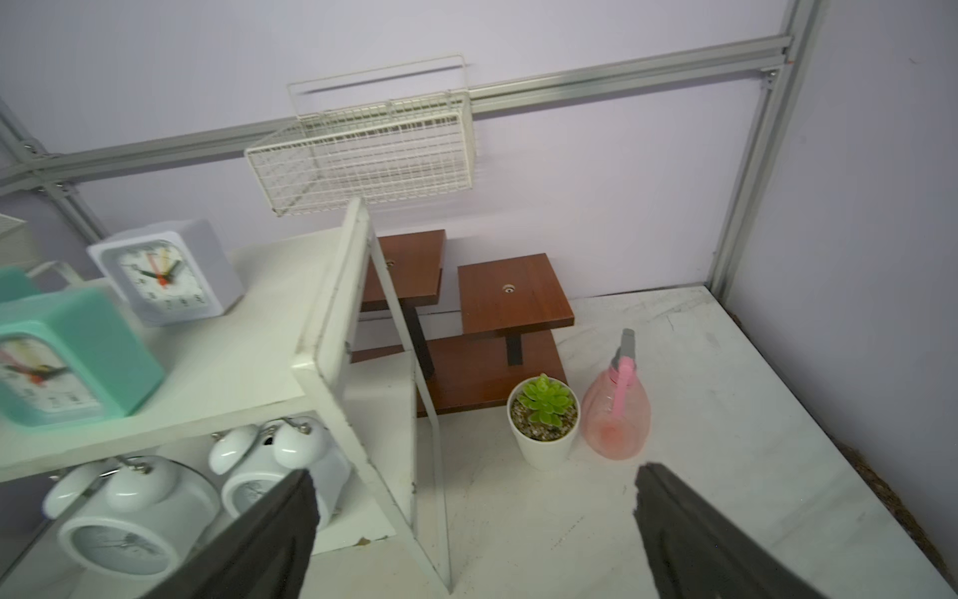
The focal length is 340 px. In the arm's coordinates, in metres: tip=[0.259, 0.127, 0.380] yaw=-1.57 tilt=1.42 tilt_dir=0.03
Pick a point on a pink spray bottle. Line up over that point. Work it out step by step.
Pink spray bottle: at (616, 408)
Going straight down, the gripper lands: below the picture
Offset right in the picture ~ 0.116 m
Offset up in the picture ~ 0.188 m
Picture right, in the arm's axes = (cos(yaw), sin(yaw)) = (cos(-1.57), sin(-1.57)) = (0.001, -1.000)
Picture up, in the arm's axes = (-sin(yaw), cos(yaw)) = (1.000, 0.001)
Move = offset right * picture right + offset up * picture up = 0.116 * (0.001, -1.000) + 0.188 * (1.000, 0.001) = (0.188, -0.116) m
Target = tip + move = (0.259, 0.127) + (0.188, -0.116) = (0.447, 0.011) m
Length of the move = sqrt(0.188**2 + (-0.116)**2) = 0.221 m
Lined up to begin with (within 0.02 m)? 0.221 >= 0.02, so no
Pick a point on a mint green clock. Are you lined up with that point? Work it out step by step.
Mint green clock: at (81, 371)
Going straight down, the gripper lands: below the picture
Offset right in the picture ~ -0.193 m
Offset up in the picture ~ 0.061 m
Picture right, in the arm's axes = (cos(yaw), sin(yaw)) = (cos(-1.57), sin(-1.57)) = (0.001, -1.000)
Picture up, in the arm's axes = (-sin(yaw), cos(yaw)) = (1.000, 0.001)
Move = offset right * picture right + offset up * picture up = -0.193 * (0.001, -1.000) + 0.061 * (1.000, 0.001) = (0.061, 0.193) m
Target = tip + move = (0.259, 0.127) + (0.061, 0.193) = (0.320, 0.320) m
Length of the move = sqrt(0.061**2 + 0.193**2) = 0.202 m
Lined up (within 0.02 m)? 0.202 >= 0.02, so no
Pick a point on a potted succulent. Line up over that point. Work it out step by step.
Potted succulent: at (544, 406)
Going straight down, the gripper lands: below the picture
Offset right in the picture ~ 0.039 m
Offset up in the picture ~ 0.210 m
Picture right, in the arm's axes = (cos(yaw), sin(yaw)) = (cos(-1.57), sin(-1.57)) = (0.001, -1.000)
Picture up, in the arm's axes = (-sin(yaw), cos(yaw)) = (1.000, 0.001)
Move = offset right * picture right + offset up * picture up = 0.039 * (0.001, -1.000) + 0.210 * (1.000, 0.001) = (0.210, -0.039) m
Target = tip + move = (0.259, 0.127) + (0.210, -0.039) = (0.469, 0.088) m
Length of the move = sqrt(0.210**2 + (-0.039)**2) = 0.214 m
Lined up to begin with (within 0.02 m)? 0.214 >= 0.02, so no
